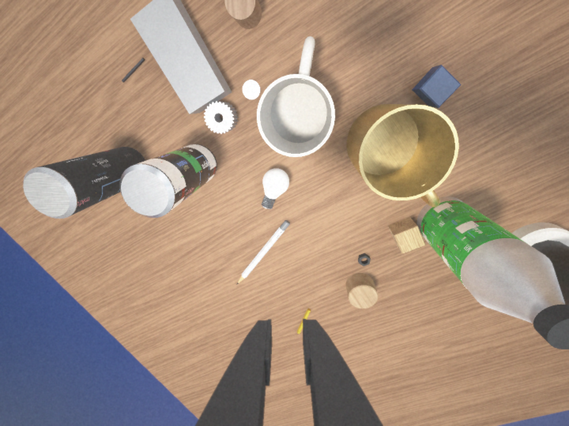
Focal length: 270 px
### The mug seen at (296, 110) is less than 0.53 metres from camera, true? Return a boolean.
True

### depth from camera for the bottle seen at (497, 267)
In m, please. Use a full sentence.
The depth of the bottle seen at (497, 267) is 0.231 metres.

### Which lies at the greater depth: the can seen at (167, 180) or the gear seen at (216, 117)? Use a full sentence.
From the camera's viewpoint, the farther of the can seen at (167, 180) and the gear seen at (216, 117) is the gear.

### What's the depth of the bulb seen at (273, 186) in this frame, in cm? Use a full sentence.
In this image, the depth of the bulb seen at (273, 186) is roughly 33.8 centimetres.

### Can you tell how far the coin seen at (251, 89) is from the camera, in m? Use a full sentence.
Measured from the camera, the coin seen at (251, 89) is 0.328 metres away.

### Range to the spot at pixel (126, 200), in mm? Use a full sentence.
From the lens, the spot at pixel (126, 200) is about 253 millimetres away.

